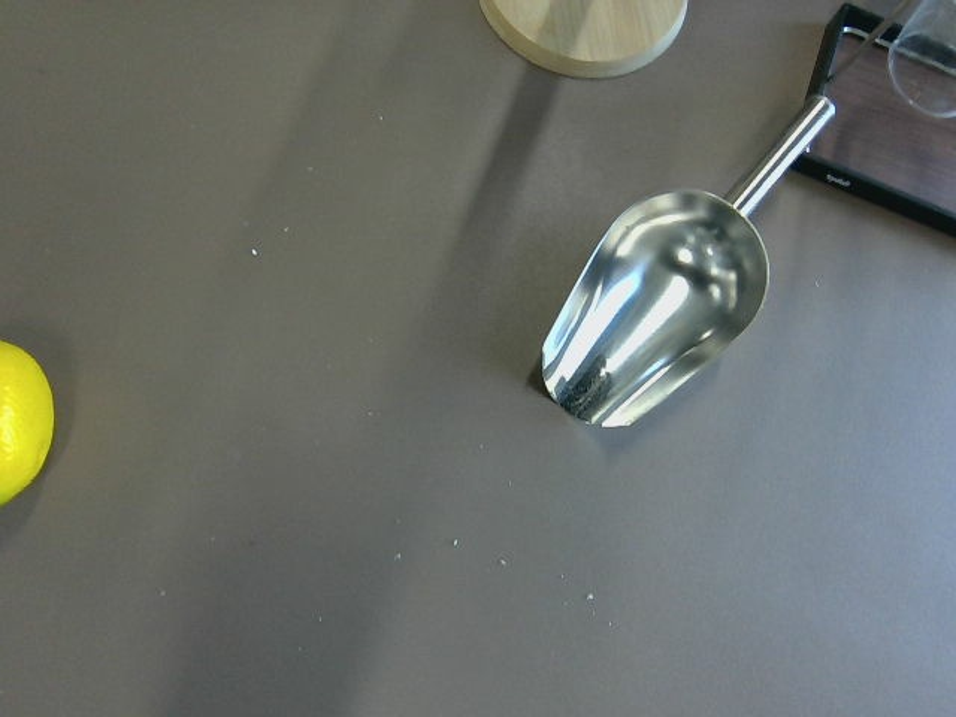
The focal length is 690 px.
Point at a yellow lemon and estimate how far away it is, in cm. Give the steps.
Location: (24, 387)
Endpoints: (26, 353), (26, 486)
Size in pixels = 486 − 353 = 133 px
Actual size ≈ 6.8 cm
Distance from the camera = focal length × actual size ÷ size in pixels = 690 × 6.8 ÷ 133 = 35.3 cm
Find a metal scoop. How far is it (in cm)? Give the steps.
Location: (672, 283)
Endpoints: (642, 200), (755, 313)
Size in pixels = √((755 − 642)² + (313 − 200)²) = 160 px
Actual size ≈ 9.2 cm
Distance from the camera = focal length × actual size ÷ size in pixels = 690 × 9.2 ÷ 160 = 39.7 cm
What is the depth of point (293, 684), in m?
0.36
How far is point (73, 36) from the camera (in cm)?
43.6
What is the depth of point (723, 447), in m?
0.42
